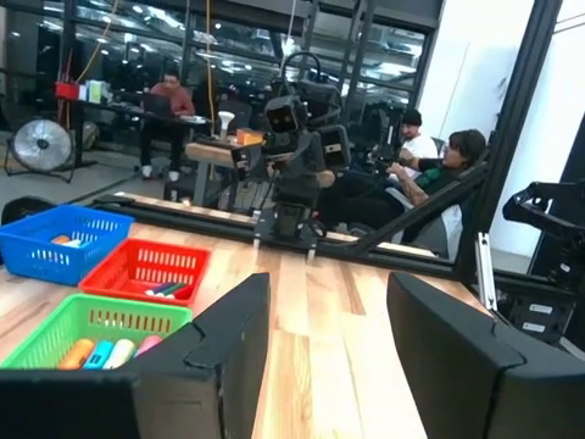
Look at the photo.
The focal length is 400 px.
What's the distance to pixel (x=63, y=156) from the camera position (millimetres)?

3818 millimetres or so.

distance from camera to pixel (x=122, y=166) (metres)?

Looks like 4.691 metres.

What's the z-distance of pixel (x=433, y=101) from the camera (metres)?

3.965 metres, roughly.

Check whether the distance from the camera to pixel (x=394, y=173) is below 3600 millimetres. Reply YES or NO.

YES

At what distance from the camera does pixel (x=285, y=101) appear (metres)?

0.594 metres, roughly.

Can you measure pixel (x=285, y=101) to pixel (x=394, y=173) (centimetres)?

That's roughly 187.7 centimetres.

